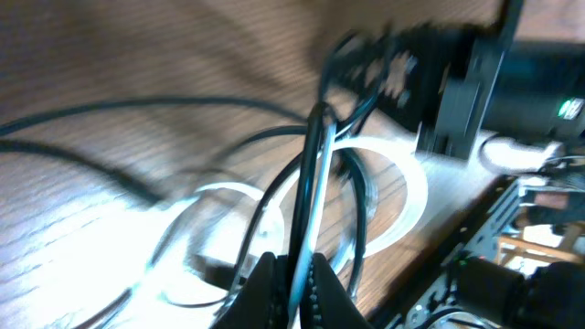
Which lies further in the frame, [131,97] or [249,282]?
[131,97]

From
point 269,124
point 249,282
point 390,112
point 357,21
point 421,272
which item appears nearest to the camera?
point 249,282

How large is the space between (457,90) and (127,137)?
18.5 cm

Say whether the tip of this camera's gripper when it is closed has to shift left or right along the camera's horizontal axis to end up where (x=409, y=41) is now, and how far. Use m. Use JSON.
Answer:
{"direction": "right", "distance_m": 0.069}

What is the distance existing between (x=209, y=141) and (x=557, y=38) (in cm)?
65.9

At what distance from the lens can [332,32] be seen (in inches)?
9.59

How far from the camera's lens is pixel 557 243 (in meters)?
1.543

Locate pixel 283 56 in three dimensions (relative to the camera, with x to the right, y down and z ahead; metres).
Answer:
(-0.008, -0.081, 0.221)

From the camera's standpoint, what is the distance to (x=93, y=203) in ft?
0.539

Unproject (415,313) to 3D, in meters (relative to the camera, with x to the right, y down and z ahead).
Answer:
(0.135, 0.166, 0.329)

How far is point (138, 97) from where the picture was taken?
17.0 centimetres

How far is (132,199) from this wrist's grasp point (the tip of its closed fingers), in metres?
0.125

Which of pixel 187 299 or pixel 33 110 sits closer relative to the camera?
pixel 33 110

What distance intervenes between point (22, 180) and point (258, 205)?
0.135 metres

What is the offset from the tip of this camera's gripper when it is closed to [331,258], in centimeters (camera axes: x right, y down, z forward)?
(3.5, 5.2, 17.9)

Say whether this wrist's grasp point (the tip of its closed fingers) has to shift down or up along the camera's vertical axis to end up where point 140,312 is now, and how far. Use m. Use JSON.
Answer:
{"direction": "down", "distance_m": 0.059}

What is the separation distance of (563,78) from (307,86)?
15.4cm

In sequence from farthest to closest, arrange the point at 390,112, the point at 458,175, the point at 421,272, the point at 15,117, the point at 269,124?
the point at 458,175 > the point at 421,272 > the point at 269,124 > the point at 390,112 > the point at 15,117

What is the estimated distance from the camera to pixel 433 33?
0.546 ft

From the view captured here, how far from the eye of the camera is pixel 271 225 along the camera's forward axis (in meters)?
0.229

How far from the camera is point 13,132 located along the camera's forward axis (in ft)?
0.466

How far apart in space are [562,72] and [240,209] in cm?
20.3

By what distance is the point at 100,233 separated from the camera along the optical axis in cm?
16.8

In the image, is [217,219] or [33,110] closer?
[33,110]

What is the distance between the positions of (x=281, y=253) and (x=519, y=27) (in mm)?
487

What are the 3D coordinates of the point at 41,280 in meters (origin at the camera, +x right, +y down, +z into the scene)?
(-0.134, 0.061, 0.155)

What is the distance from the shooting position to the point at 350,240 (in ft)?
0.933
